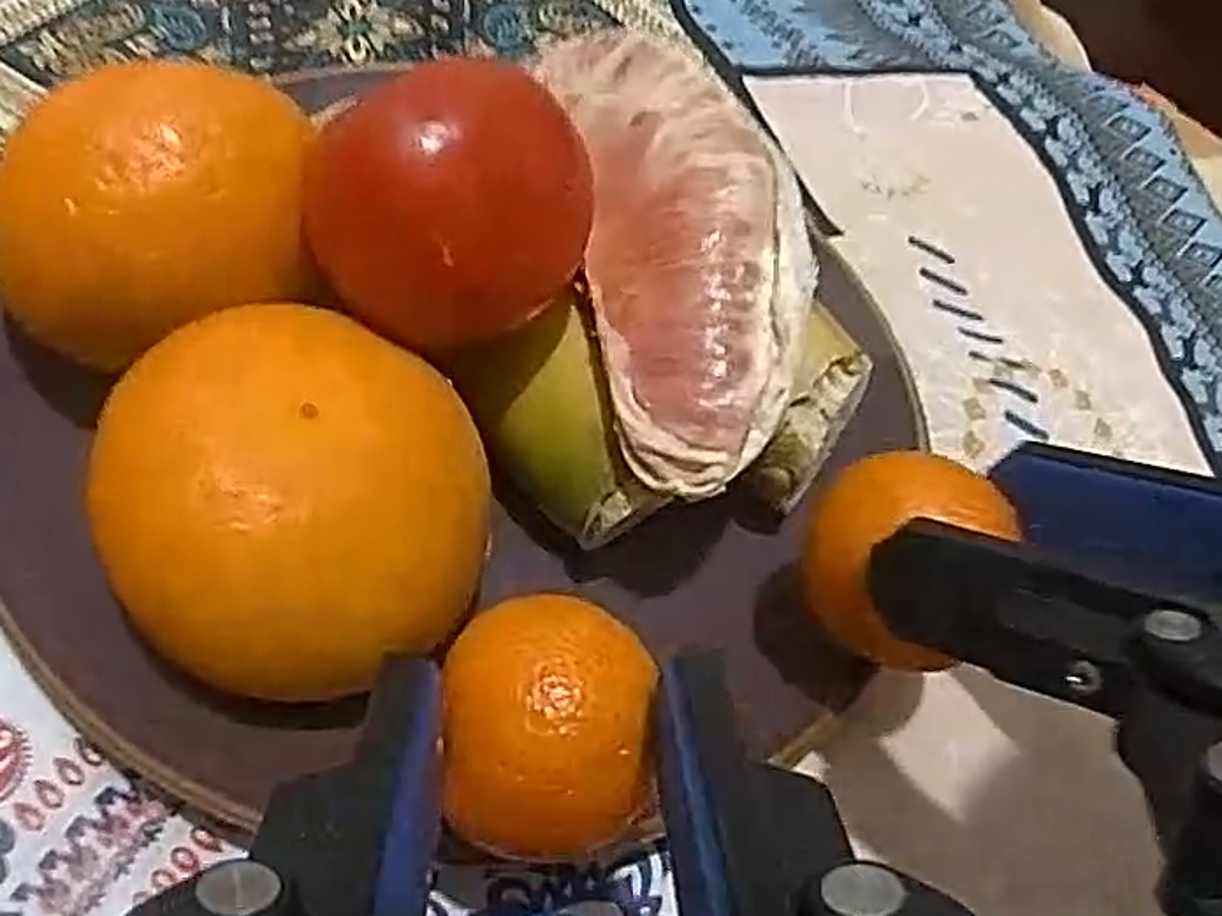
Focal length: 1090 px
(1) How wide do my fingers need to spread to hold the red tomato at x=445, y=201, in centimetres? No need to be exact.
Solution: 5 cm or so.
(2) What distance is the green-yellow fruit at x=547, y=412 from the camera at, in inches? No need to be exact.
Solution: Around 7 in.
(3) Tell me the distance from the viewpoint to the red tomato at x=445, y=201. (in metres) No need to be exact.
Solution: Depth: 0.16 m.
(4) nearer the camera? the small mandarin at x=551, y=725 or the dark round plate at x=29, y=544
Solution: Should be the small mandarin.
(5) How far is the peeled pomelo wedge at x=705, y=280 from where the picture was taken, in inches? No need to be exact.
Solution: Maybe 7 in.
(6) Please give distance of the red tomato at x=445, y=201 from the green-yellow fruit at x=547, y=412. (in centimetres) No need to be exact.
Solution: Roughly 5 cm.
